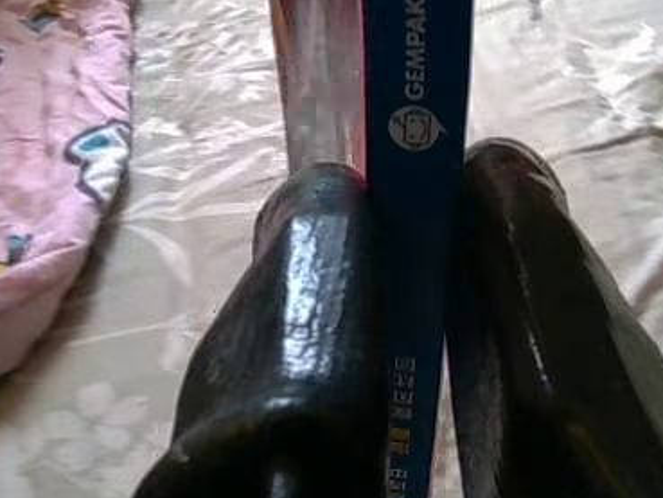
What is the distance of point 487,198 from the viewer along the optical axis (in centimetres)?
7.7

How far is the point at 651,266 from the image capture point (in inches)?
20.46

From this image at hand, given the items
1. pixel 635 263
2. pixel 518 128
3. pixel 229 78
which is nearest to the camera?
pixel 635 263

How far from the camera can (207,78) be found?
840 millimetres

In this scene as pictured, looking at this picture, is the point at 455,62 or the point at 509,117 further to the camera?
the point at 509,117

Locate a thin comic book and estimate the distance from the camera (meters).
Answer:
(417,53), 0.070 meters

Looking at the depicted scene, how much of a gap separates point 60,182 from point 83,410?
0.252m

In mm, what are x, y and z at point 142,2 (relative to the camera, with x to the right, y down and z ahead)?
(-253, -330, 996)

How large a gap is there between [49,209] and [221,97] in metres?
0.232

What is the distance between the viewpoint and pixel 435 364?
0.095 metres

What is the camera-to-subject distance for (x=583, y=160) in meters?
0.620

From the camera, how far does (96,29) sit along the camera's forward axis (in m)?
0.886

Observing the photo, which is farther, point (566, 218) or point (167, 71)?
point (167, 71)

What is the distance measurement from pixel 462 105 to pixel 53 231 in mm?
601

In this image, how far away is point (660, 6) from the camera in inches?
29.98

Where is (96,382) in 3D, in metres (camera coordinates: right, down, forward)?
(-0.176, 0.100, 0.545)

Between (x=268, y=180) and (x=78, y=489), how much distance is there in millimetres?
323

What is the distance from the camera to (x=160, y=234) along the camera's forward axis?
657 millimetres
